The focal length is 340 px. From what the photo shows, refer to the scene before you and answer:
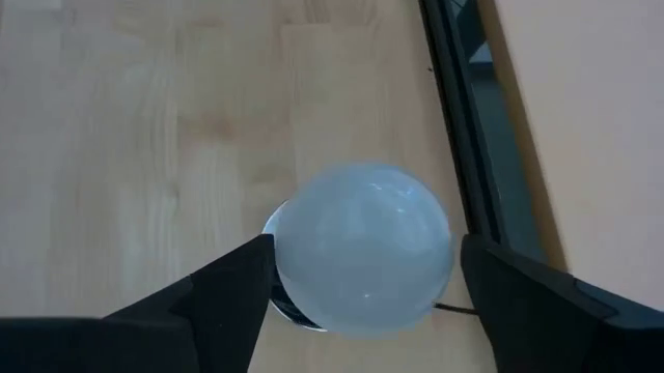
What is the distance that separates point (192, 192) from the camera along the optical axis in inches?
9.29

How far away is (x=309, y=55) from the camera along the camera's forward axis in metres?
0.268

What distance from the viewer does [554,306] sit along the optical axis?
2.59 inches

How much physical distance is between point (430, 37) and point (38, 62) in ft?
0.991

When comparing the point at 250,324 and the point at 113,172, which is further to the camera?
the point at 113,172

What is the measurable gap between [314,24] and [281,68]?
49 mm

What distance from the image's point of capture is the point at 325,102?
0.855ft

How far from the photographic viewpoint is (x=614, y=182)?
0.265m

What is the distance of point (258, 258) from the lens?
0.293 ft

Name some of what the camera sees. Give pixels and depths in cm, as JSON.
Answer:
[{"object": "upright lightbulb", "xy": [362, 247], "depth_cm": 10.6}]

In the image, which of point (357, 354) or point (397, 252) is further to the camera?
point (357, 354)

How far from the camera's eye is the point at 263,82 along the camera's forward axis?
0.851 ft

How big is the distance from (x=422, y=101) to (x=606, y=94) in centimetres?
16.2

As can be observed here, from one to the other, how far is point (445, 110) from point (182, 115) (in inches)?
7.94

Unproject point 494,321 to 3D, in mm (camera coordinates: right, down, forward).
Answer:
(41, 35, 87)

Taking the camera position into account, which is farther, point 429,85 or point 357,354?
point 429,85

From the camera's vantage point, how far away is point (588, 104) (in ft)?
0.917

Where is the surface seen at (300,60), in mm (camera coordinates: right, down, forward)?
(-27, -100, 266)
